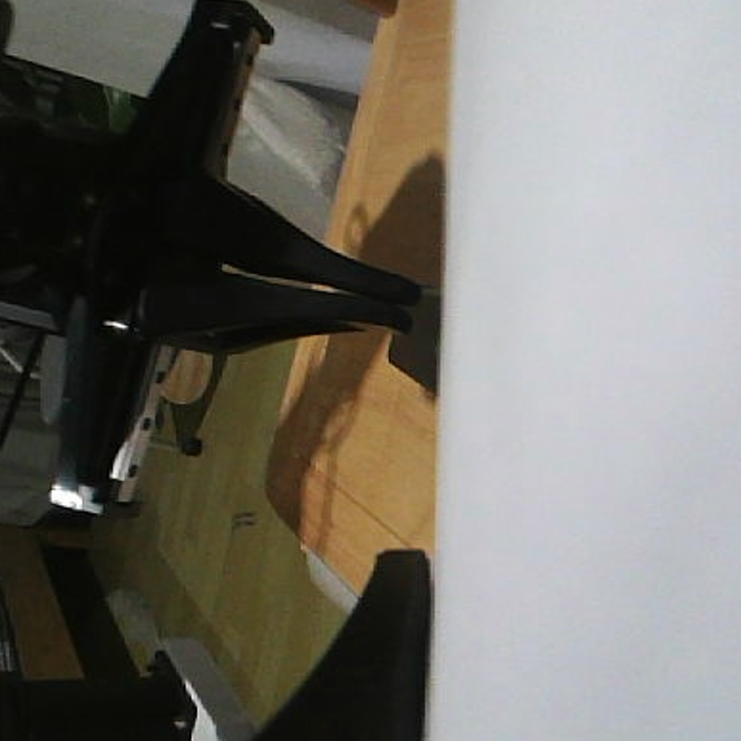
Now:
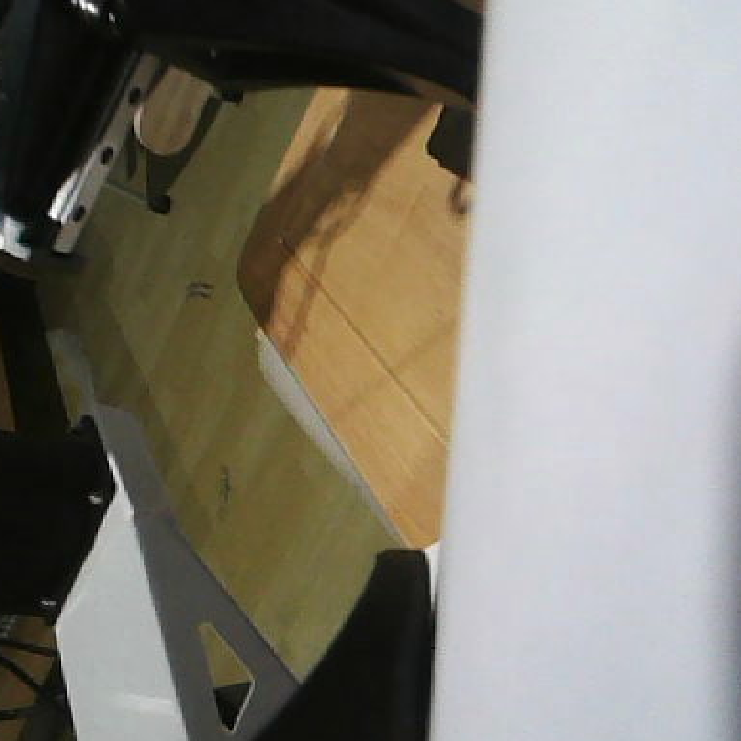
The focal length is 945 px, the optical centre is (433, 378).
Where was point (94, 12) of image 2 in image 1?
[124, 328]
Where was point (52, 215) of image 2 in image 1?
[114, 476]
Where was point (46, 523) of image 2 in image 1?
out of view
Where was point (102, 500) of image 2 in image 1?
[186, 723]
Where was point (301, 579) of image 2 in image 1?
out of view
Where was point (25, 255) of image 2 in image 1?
[99, 510]
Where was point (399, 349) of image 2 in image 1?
[409, 522]
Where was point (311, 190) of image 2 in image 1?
[313, 408]
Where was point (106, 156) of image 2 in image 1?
[146, 424]
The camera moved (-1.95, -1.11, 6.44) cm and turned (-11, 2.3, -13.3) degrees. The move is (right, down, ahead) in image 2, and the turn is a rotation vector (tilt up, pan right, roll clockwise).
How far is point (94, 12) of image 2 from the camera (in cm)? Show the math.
Same point in image 1: (124, 328)
Lens distortion: small
Without the rotation = (124, 328) rotated by (11, -2.3, 13.3) degrees = (112, 62)
Shift in y = 62 − 12 = 50 px
Pixels from centre = 62 − 378 = -316 px
Depth = (focal length × move down − pixels from centre × move ahead) ÷ shift = (945 × (-1.11) − (-316) × 6.44) ÷ 50 = (-1048.95 − (-2035.04)) ÷ 50 = 986.09 ÷ 50 = 19.7 cm
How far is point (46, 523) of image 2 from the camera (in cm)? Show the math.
Same point in image 1: out of view, so can't triangulate
Depth ≈ 47.5 cm
